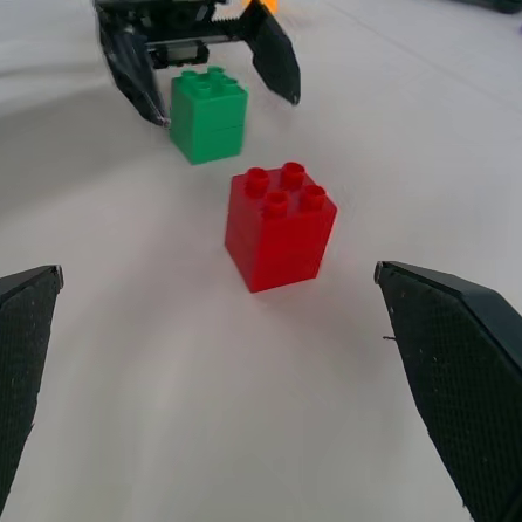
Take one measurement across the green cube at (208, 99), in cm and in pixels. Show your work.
Real size ~ 5.1 cm
Endpoints: (207, 161), (210, 66)
Size in the image = sqrt((210 - 207)**2 + (161 - 66)**2) = 95 px
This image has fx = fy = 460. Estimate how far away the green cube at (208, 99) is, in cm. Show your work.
Depth = focal length * real size / size in the image = 460 * 5.1 / 95 = 24.7 cm
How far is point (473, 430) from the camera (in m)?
0.069
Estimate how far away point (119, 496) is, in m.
0.129
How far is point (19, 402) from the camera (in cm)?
7.7
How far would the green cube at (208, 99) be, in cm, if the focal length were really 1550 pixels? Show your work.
Depth = focal length * real size / size in the image = 1550 * 5.1 / 95 = 83.2 cm
